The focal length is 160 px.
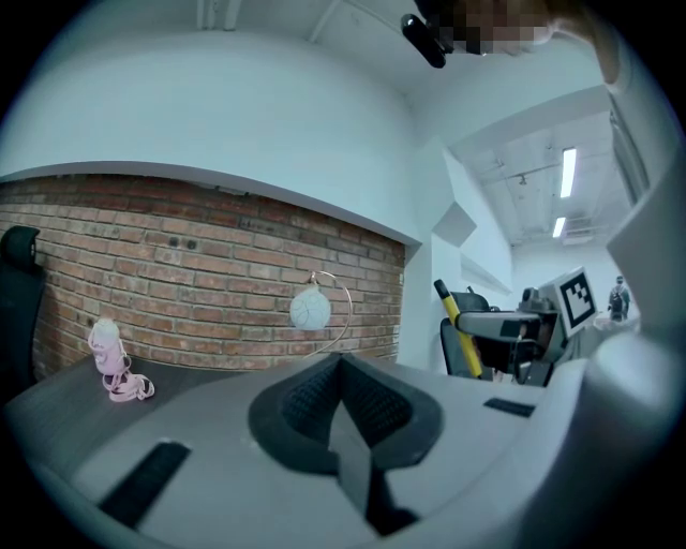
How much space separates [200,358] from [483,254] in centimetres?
242.0

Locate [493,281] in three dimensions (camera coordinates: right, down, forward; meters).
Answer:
(2.367, 0.113, 1.992)

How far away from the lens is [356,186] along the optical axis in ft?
2.150

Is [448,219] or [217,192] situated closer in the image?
[217,192]

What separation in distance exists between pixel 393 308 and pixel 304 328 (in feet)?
2.005

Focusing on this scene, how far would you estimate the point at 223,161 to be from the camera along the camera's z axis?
0.391 m

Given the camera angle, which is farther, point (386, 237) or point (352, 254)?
point (386, 237)

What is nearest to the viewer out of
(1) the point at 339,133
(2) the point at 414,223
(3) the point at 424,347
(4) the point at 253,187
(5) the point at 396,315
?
(4) the point at 253,187

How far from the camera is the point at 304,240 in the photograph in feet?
2.210

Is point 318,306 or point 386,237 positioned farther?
point 386,237

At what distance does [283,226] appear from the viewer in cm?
63.0

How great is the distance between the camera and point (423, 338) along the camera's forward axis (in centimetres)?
80.0

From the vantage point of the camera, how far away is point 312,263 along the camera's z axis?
0.686 metres

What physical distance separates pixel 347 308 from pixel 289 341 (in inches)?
11.89

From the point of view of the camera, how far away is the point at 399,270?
0.963 metres

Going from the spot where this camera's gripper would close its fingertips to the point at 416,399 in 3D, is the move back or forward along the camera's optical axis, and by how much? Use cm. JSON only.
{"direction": "back", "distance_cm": 6.1}

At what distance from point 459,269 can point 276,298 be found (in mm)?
1158

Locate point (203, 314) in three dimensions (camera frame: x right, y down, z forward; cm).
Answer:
(-49.2, 14.3, 45.8)

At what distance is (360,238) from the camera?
0.825 metres

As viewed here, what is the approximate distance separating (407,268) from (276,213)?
2.614ft

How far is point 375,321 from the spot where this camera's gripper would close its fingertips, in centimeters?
77.8

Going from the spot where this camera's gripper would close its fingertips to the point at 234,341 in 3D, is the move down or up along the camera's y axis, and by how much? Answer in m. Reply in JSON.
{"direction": "down", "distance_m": 0.195}

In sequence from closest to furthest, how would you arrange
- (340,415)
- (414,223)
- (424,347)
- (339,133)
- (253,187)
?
1. (340,415)
2. (253,187)
3. (339,133)
4. (424,347)
5. (414,223)

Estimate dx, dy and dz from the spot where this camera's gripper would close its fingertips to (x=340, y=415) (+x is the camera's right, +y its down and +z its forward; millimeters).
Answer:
(-14, 347, 262)

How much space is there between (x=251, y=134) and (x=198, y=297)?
2.025 ft

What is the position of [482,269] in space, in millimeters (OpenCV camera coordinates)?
(1557, -51, 1465)

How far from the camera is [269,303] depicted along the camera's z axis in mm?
585
